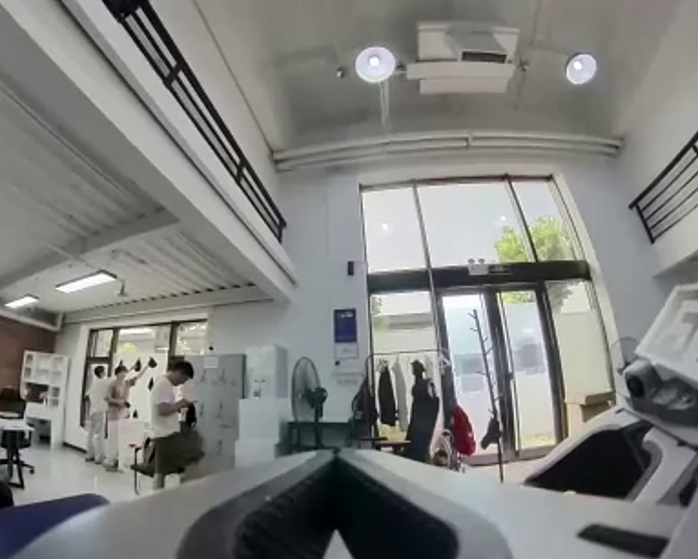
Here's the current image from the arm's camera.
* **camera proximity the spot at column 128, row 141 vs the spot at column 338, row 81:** The spot at column 128, row 141.
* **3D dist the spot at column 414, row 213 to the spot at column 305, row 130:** 2.61 metres.
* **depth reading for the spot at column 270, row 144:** 4.43 metres.
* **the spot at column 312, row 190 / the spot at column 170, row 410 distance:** 3.94 metres.
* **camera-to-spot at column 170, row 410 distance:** 2.26 metres.
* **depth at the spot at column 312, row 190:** 4.71 metres.
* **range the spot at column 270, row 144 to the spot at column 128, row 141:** 3.48 metres.
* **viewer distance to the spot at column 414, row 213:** 4.60 metres.
